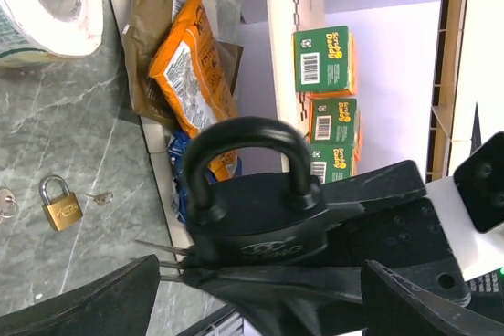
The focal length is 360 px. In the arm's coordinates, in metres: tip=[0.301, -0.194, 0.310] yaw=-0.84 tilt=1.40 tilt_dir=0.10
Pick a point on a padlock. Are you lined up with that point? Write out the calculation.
Padlock: pixel (257, 215)
Where the gripper would land if lowered vertically: (258, 263)
Gap right in the picture ≈ -0.022 m
Gap up in the picture ≈ 0.019 m
Picture right, in the arm's axes = (cos(yaw), sin(yaw)) = (cos(-0.84), sin(-0.84)) = (0.667, -0.745)
Picture up, in the arm's axes = (-sin(yaw), cos(yaw)) = (0.745, 0.667)
Move = gap right × picture right + gap up × picture up = -0.022 × (0.667, -0.745) + 0.019 × (0.745, 0.667) = (-0.001, 0.029) m
New position = tip + move = (0.301, -0.194) + (-0.001, 0.029) = (0.300, -0.165) m
Length of the move = √((-0.001)² + 0.029²) = 0.029 m
Lined up (within 0.02 m)? 0.029 ≥ 0.02, so no
